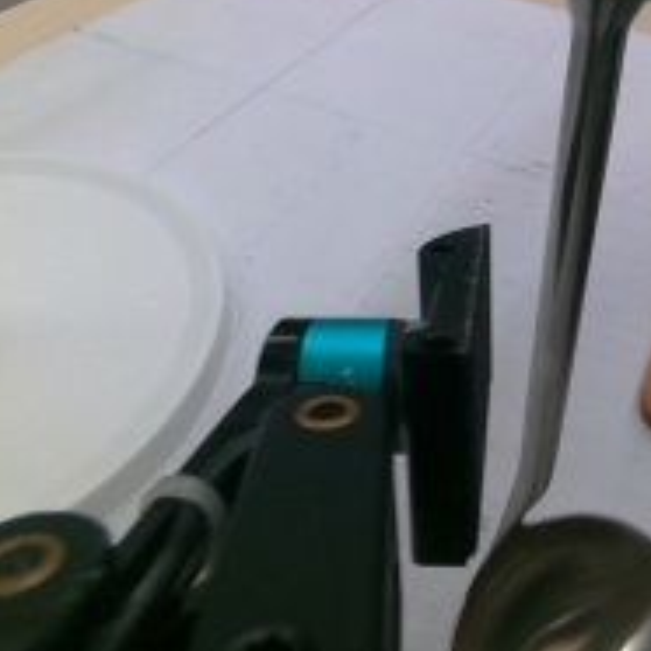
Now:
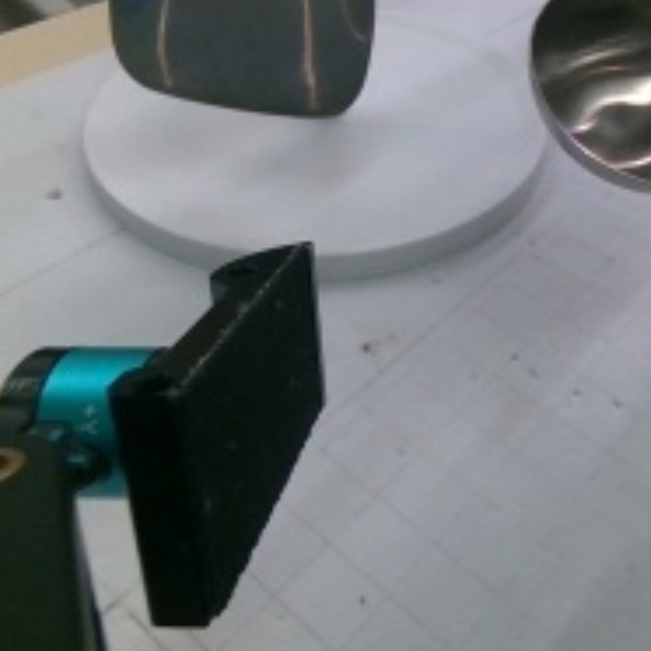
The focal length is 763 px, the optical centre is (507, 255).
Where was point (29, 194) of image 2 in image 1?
out of view
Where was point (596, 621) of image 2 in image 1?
out of view
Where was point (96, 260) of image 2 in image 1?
out of view
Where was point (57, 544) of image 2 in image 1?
on the gripper
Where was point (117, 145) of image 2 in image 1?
out of view
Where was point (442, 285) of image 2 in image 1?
hidden
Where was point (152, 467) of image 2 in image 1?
on the gripper
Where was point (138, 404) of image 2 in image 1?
on the gripper
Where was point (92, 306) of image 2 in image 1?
out of view
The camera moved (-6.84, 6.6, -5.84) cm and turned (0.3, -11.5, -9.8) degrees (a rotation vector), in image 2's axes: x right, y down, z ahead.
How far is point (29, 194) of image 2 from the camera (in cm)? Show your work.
Match in image 1: out of view, so can't triangulate
Depth ~ 31.1 cm
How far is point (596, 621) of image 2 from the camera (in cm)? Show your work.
Match in image 1: out of view, so can't triangulate
Depth ~ 20.7 cm
